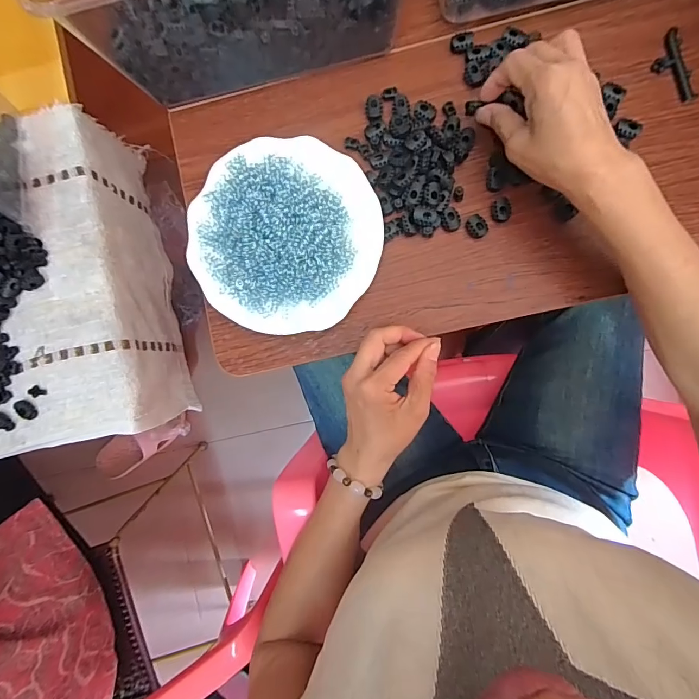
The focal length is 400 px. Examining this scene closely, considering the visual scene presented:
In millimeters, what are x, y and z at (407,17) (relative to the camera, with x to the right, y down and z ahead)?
(59, -337, 407)

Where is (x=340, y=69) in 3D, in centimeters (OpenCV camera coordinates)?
(-0.9, -28.6, 41.1)

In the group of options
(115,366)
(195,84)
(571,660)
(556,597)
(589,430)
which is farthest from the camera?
(589,430)

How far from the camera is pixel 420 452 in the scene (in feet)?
1.688

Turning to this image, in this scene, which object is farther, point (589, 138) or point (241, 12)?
point (241, 12)

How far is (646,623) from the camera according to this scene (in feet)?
0.700

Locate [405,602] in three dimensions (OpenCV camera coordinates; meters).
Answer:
(0.037, 0.168, 0.267)

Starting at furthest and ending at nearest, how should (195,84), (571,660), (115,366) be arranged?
(115,366) > (195,84) > (571,660)

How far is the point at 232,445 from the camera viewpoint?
93.5 centimetres

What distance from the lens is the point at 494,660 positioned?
0.731 ft

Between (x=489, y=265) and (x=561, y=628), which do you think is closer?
(x=561, y=628)

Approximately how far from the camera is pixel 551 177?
0.322 meters

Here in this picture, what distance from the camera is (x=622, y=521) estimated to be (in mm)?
498

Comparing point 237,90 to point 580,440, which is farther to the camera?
point 580,440

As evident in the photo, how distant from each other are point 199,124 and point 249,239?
15.0 cm

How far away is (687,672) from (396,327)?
0.267m

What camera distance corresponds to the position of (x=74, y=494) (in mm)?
888

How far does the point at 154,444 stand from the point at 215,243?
0.641m

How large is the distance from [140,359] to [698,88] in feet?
2.055

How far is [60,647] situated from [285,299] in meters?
0.498

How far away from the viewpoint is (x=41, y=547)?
20.55 inches

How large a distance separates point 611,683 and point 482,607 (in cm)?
6.9

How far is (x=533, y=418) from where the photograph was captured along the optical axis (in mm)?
507
